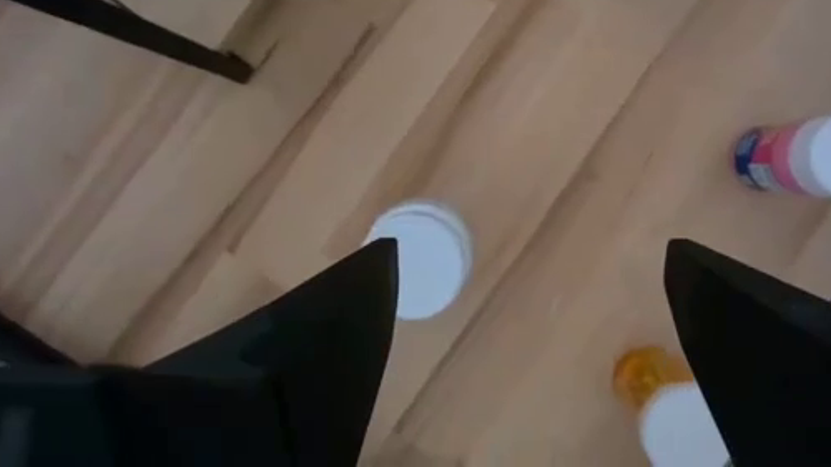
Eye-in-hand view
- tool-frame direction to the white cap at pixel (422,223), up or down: Down.
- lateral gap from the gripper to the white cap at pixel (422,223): 3.8 centimetres to the left.
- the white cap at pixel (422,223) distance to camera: 22.0 centimetres.
